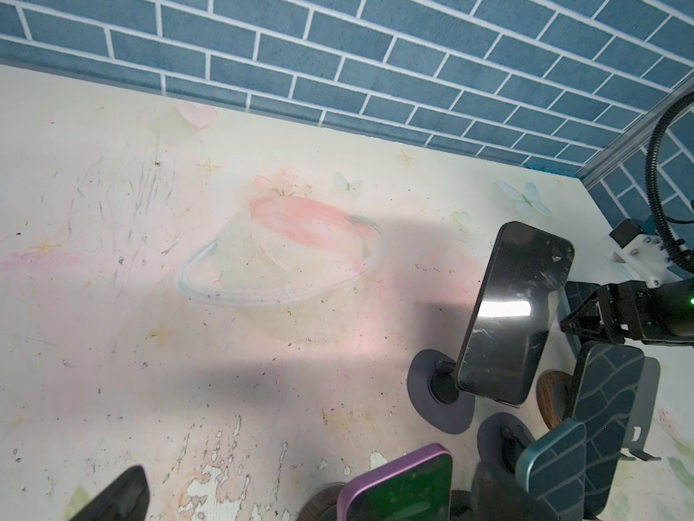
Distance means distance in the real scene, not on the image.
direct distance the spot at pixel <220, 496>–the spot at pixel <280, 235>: 25.9 cm
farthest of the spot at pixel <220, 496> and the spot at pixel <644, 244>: the spot at pixel <644, 244>
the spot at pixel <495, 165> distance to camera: 69.6 cm
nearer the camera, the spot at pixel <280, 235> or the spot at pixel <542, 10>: the spot at pixel <280, 235>
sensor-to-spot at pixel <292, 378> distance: 31.2 cm
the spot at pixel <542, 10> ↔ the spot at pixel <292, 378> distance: 58.5 cm
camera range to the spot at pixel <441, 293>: 45.5 cm
